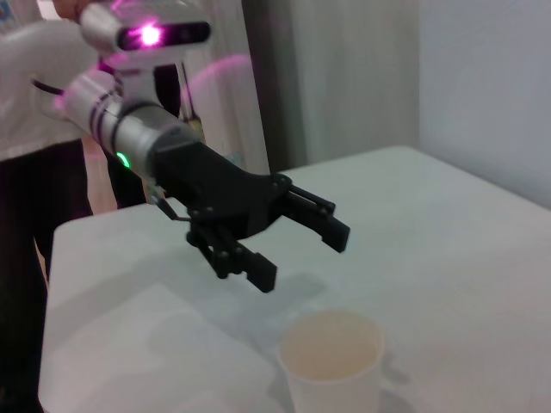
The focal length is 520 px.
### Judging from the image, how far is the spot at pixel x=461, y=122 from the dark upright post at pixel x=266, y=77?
The distance is about 130.6 centimetres.

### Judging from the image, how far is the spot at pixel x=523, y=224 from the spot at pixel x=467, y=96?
The distance is about 21.9 centimetres.

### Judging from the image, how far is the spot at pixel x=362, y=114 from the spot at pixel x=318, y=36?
The distance is about 29.0 centimetres.

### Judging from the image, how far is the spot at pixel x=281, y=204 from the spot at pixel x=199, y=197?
The distance is about 6.7 centimetres.

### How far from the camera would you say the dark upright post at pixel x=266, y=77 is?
198.3 centimetres or so.

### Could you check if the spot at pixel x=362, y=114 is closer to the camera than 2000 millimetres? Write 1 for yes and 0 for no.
1

